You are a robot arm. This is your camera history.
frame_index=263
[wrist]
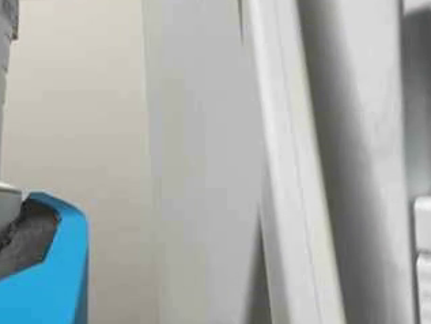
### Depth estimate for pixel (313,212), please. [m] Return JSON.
{"estimate_m": 0.229}

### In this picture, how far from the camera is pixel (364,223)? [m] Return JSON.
{"estimate_m": 0.269}

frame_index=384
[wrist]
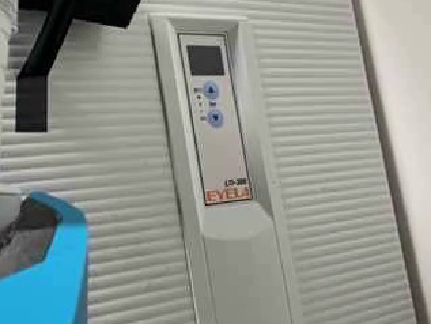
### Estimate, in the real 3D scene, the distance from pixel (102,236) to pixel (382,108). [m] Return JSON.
{"estimate_m": 0.243}

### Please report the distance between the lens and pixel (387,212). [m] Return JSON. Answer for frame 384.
{"estimate_m": 0.432}

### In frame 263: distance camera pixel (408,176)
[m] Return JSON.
{"estimate_m": 0.243}

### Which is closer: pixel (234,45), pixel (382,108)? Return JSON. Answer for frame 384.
{"estimate": "pixel (234,45)"}

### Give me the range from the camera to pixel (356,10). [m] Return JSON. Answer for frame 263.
{"estimate_m": 0.264}

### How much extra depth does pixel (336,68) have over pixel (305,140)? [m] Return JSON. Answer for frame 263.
{"estimate_m": 0.044}

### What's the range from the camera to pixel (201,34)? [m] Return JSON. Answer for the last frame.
{"estimate_m": 0.383}

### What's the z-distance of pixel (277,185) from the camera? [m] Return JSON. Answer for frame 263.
{"estimate_m": 0.231}

